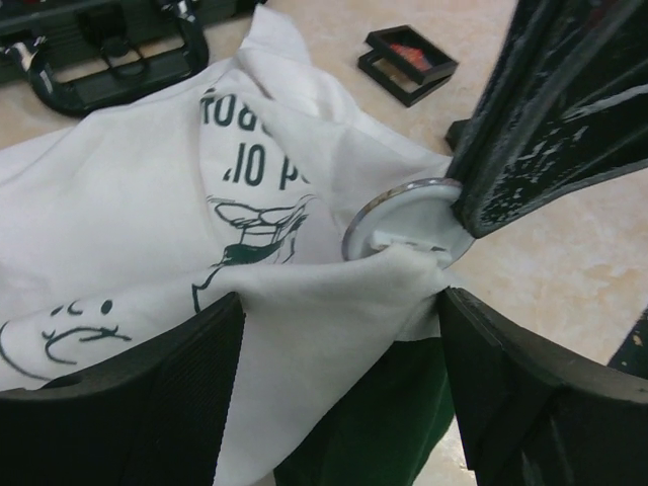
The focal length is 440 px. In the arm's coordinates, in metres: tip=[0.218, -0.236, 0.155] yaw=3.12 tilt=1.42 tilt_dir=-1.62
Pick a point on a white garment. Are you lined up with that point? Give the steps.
White garment: pixel (144, 205)
Where the gripper would land, going straight down: (346, 299)
Offset right in the picture ≈ -0.125 m
Offset up in the picture ≈ 0.122 m
Picture right, in the arm's axes = (cos(yaw), sin(yaw)) = (cos(3.12), sin(3.12)) = (-1.000, 0.022)
Picture up, in the arm's axes = (-sin(yaw), cos(yaw)) = (-0.022, -1.000)
Move = offset right × picture right + offset up × picture up = -0.125 × (-1.000, 0.022) + 0.122 × (-0.022, -1.000) = (0.122, -0.125) m
Goal = tip + move = (0.218, -0.236) + (0.122, -0.125) = (0.340, -0.361) m
Distance to move = √(0.122² + (-0.125)²) = 0.175 m
Lined up (within 0.02 m)? 0.175 ≥ 0.02, so no
